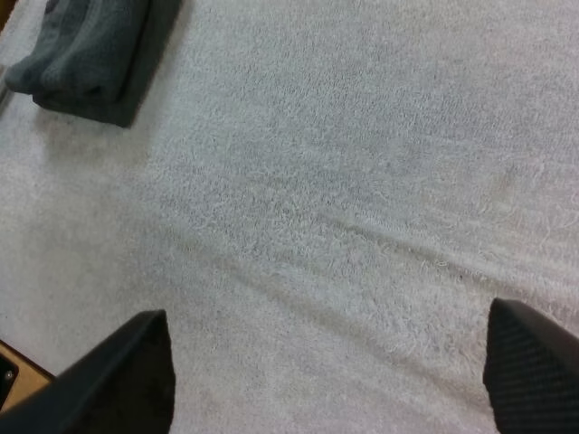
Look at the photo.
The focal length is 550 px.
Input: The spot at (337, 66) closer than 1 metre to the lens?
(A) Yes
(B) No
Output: (A)
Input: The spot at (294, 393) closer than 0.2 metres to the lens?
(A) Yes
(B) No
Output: (B)
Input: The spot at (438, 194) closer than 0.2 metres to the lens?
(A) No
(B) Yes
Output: (A)
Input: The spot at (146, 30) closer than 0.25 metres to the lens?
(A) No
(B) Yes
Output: (A)
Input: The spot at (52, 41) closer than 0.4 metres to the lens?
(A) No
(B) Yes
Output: (A)
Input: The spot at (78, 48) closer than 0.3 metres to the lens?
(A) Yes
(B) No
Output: (B)
